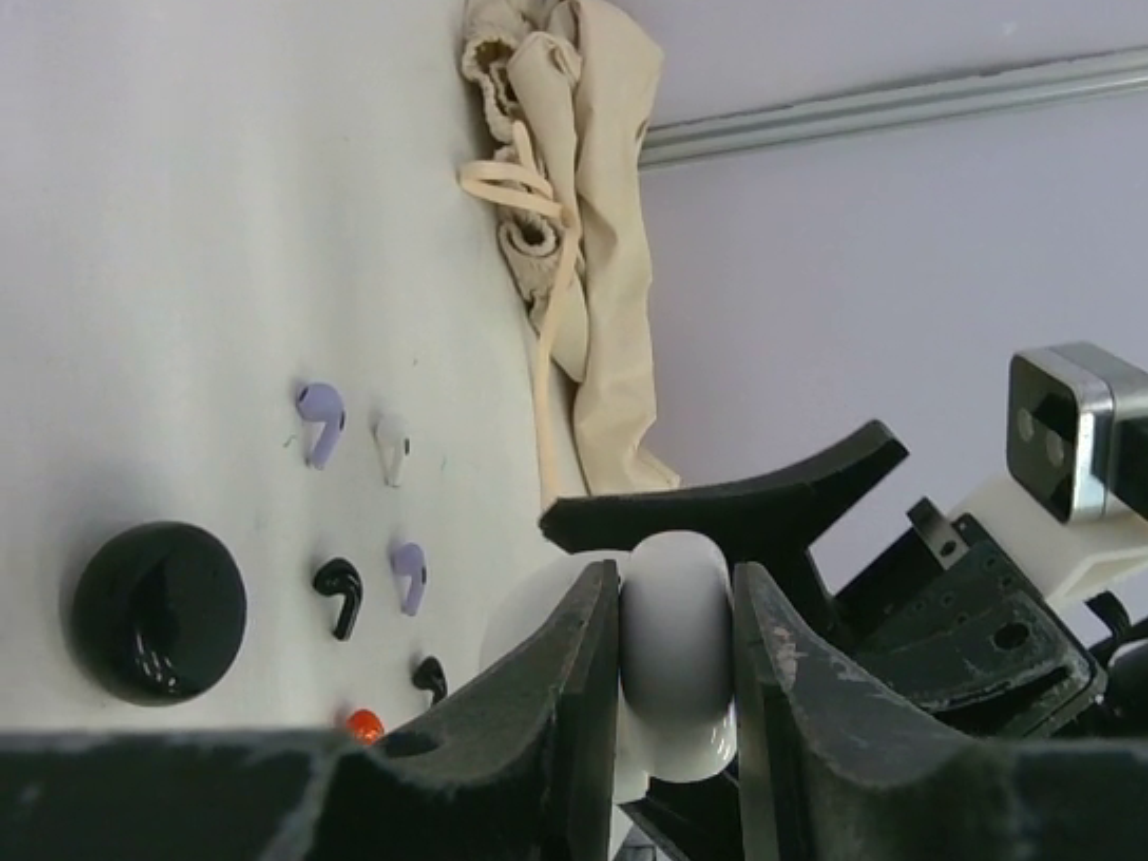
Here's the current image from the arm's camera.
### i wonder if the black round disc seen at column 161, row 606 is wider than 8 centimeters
no

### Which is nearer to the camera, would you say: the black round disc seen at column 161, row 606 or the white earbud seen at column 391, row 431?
the black round disc

